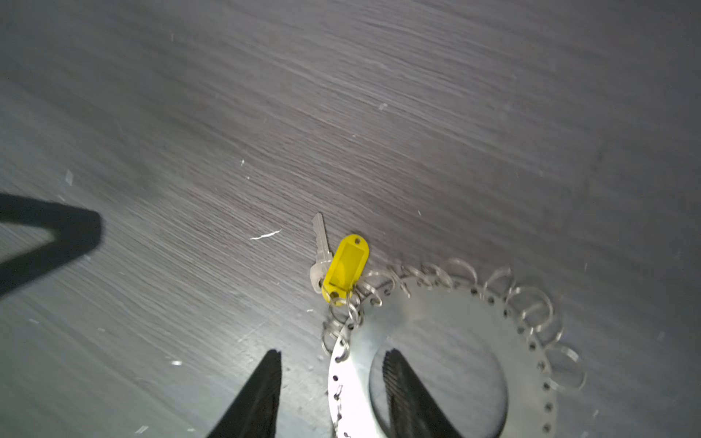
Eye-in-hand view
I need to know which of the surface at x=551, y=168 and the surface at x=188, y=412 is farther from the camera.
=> surface at x=188, y=412
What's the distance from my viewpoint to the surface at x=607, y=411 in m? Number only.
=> 0.15
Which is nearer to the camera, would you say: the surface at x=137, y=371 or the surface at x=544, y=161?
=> surface at x=544, y=161
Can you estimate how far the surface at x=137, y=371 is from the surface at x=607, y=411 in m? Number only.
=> 0.33
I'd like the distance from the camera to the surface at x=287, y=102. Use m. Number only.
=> 0.19
